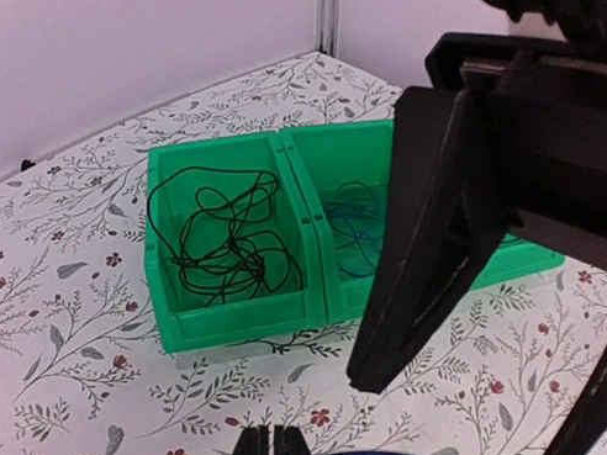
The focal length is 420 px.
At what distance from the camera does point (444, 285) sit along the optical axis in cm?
12.3

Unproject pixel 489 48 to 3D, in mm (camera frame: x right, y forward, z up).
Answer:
(55, 108, 52)

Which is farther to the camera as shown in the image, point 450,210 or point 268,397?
point 268,397

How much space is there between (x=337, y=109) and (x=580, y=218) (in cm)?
49.3

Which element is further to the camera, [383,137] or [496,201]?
[383,137]

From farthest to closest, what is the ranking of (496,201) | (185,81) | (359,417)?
(185,81), (359,417), (496,201)

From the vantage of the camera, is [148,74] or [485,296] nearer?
[485,296]

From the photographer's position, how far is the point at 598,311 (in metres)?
0.34

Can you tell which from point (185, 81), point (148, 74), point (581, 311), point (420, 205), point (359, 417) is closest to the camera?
point (420, 205)

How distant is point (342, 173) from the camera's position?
16.86 inches

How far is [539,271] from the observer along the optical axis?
0.35 meters

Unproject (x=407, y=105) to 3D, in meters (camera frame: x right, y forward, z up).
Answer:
(0.029, 0.109, 0.033)

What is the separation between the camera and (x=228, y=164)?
1.262ft

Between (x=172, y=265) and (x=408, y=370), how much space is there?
20.7 cm

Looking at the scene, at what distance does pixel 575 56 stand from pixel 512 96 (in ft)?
0.08

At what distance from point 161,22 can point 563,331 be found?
24.23 inches

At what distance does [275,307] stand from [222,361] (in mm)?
63

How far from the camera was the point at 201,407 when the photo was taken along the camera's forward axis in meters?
0.28

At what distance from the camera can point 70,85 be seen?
0.48m

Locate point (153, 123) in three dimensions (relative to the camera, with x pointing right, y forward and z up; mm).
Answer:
(-202, 535, 142)

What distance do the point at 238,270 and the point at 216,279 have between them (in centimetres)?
2.1

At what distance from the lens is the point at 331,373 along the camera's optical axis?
30.4 cm

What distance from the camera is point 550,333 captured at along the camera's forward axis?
1.078 feet
